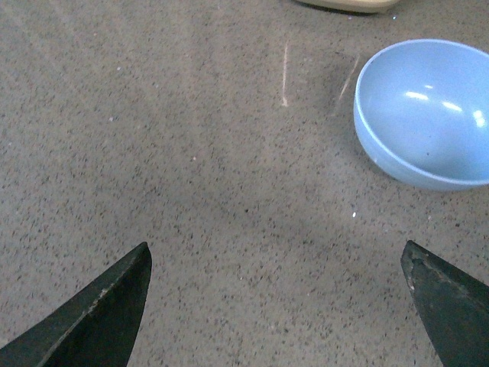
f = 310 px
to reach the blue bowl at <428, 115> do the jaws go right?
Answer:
Yes
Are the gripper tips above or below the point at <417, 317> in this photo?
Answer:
Above
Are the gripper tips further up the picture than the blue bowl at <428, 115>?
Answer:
No
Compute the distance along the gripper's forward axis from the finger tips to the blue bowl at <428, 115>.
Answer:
Approx. 205 mm
